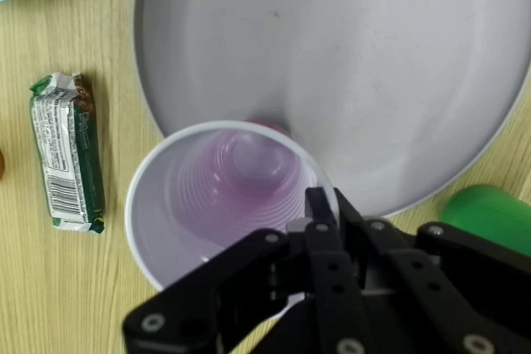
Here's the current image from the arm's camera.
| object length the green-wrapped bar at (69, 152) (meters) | 0.13 |
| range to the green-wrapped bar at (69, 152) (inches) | 10 |
